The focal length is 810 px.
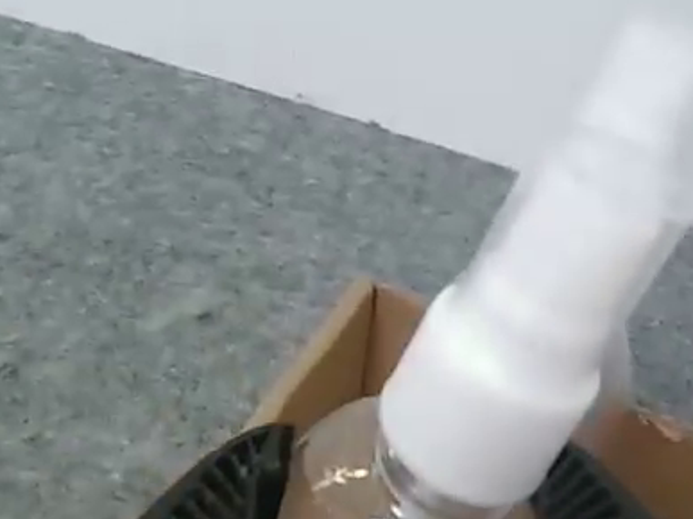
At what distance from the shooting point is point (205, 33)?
43.0 centimetres

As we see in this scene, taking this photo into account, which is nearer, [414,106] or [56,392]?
[56,392]

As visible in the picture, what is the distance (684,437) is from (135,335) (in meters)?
0.198

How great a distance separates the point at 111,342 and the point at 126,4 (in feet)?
0.667

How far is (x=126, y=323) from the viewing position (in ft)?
1.032

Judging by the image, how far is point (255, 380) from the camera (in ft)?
1.000

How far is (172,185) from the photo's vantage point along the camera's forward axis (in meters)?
0.373

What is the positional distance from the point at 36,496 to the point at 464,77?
0.264m

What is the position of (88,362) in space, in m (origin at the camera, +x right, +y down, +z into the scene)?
(-0.091, 0.037, 0.300)

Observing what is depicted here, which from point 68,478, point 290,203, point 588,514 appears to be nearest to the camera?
point 588,514

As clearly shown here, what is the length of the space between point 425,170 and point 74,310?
6.96 inches

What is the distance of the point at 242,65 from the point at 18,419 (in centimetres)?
22.7

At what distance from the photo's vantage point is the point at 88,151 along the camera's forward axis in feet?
1.247

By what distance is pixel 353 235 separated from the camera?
368 millimetres

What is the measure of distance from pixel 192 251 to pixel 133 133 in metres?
0.079

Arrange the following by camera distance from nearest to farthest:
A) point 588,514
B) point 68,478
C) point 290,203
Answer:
1. point 588,514
2. point 68,478
3. point 290,203

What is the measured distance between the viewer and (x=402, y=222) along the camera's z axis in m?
0.378

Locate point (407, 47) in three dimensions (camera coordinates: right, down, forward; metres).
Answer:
(0.030, -0.104, 0.398)

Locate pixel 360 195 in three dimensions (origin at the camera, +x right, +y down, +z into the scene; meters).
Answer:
(0.007, -0.030, 0.387)

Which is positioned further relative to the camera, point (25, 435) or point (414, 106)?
point (414, 106)

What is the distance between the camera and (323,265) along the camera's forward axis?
0.353m

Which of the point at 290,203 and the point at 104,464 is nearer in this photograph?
the point at 104,464

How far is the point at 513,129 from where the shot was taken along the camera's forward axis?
0.415 metres
